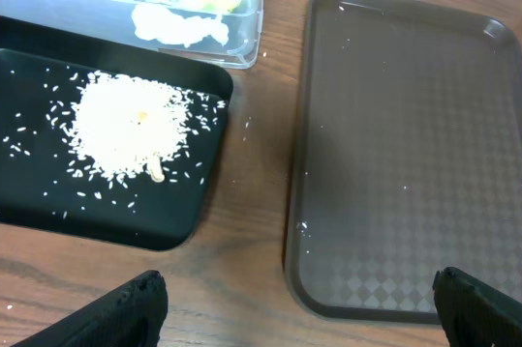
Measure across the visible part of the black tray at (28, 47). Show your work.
Actual size ≈ 19.1 cm
Edges: (68, 233), (112, 42)
Apparent size = sqrt((112 - 68)^2 + (233 - 42)^2) = 196 px
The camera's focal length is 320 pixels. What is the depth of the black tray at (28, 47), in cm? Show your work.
Distance = focal length * actual size / apparent size = 320 * 19.1 / 196 = 31.2 cm
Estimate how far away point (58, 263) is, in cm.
27.0
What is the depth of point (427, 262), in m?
0.319
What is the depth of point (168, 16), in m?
0.338
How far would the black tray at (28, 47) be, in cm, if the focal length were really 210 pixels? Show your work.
Distance = focal length * actual size / apparent size = 210 * 19.1 / 196 = 20.5 cm
